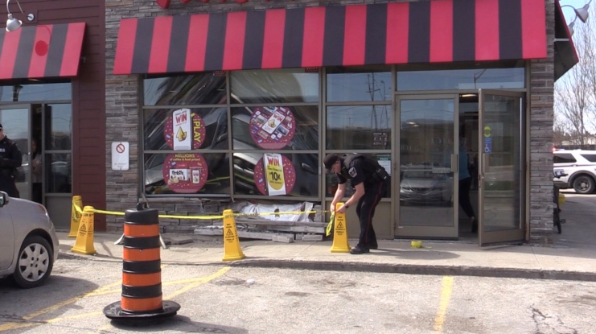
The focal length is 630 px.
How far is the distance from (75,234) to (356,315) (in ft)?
22.0

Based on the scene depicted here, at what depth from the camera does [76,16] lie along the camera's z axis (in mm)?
11802

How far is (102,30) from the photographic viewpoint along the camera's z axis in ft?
38.2

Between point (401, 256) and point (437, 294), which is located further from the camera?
point (401, 256)

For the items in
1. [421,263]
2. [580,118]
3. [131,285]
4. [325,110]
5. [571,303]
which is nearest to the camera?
[131,285]

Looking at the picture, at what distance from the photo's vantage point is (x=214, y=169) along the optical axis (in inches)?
448

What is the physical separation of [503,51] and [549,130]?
4.71ft

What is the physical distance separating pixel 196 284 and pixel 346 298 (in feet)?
6.21

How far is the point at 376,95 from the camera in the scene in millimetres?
10764

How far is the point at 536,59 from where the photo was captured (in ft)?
32.0

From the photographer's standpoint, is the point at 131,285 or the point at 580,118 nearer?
the point at 131,285

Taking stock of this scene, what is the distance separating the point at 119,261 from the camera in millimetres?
9289

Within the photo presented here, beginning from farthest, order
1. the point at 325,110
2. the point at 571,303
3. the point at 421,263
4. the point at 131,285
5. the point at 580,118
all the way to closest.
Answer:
1. the point at 580,118
2. the point at 325,110
3. the point at 421,263
4. the point at 571,303
5. the point at 131,285

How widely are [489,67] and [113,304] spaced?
7.21 meters

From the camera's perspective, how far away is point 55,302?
681 centimetres

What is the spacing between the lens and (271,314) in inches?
251

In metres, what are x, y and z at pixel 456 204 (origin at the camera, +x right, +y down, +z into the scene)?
(2.58, 0.62, 10.51)

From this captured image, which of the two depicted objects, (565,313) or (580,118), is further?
(580,118)

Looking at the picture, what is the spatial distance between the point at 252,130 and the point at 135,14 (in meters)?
3.09

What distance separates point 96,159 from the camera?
11761mm

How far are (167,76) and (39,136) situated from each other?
2.99m

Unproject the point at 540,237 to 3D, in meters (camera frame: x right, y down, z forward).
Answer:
(3.83, 1.11, 10.27)

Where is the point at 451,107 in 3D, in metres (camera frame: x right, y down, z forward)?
(2.50, -0.97, 10.52)
